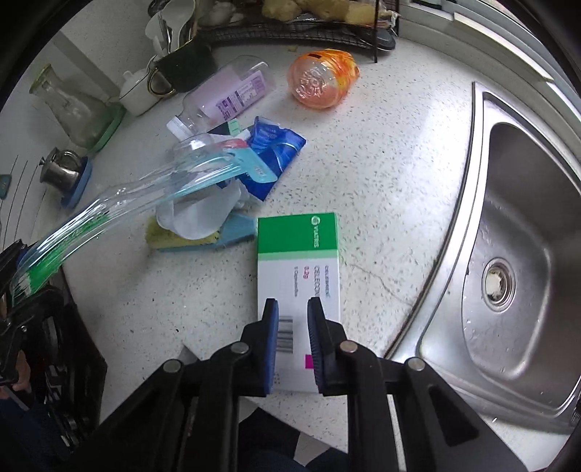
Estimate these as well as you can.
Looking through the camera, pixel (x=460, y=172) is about 15.7 cm away.
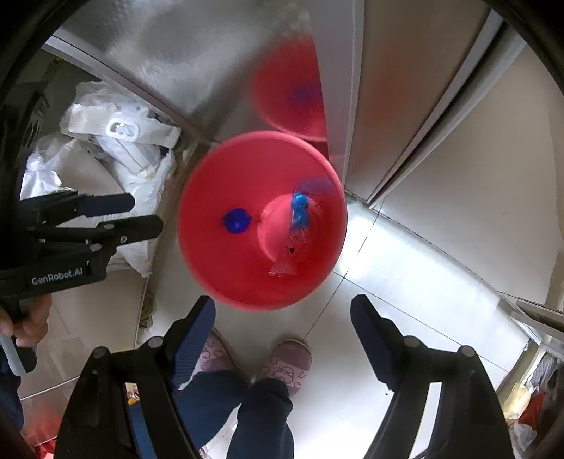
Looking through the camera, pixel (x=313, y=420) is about 41.4 cm away.
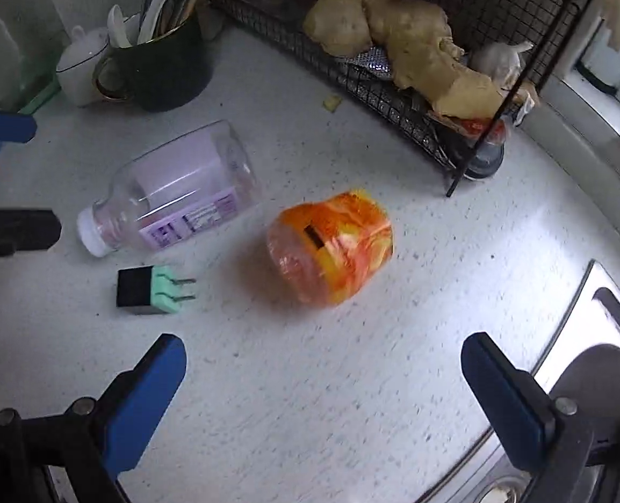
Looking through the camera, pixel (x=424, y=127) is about 23.2 cm away.
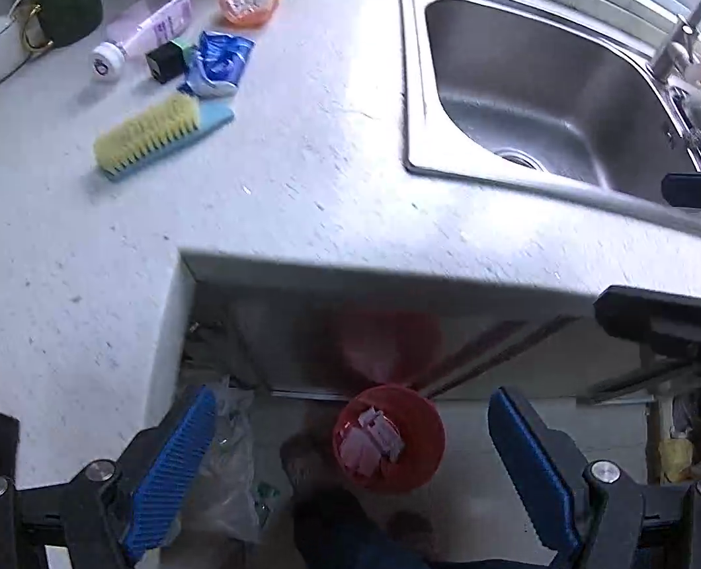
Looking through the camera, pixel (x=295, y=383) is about 84.2 cm away.
